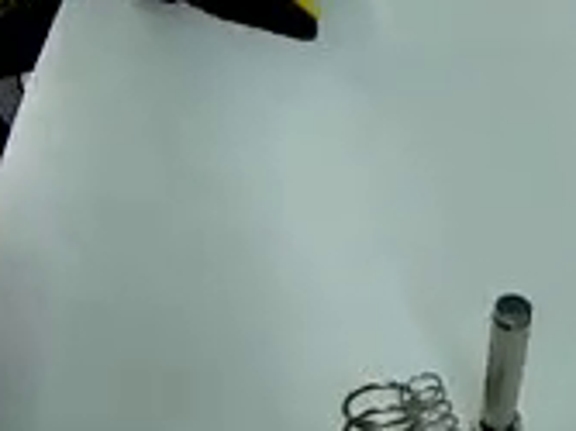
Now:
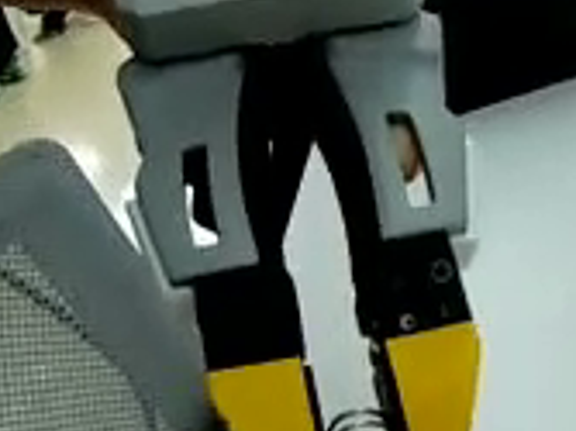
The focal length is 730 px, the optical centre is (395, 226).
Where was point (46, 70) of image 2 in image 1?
out of view
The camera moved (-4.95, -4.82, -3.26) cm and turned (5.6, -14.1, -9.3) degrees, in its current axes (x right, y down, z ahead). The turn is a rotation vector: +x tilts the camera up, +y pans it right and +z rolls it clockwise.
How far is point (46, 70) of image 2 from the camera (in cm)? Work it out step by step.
In image 1: out of view, so can't triangulate
Depth by eye ≈ 310.6 cm
